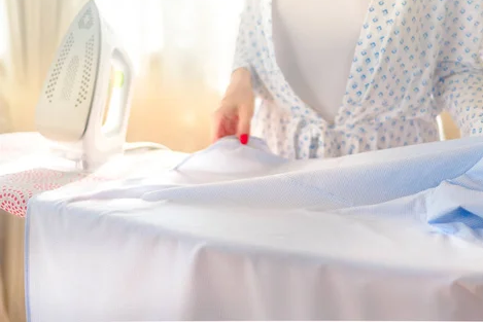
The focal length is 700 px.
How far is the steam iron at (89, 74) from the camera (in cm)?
109.7
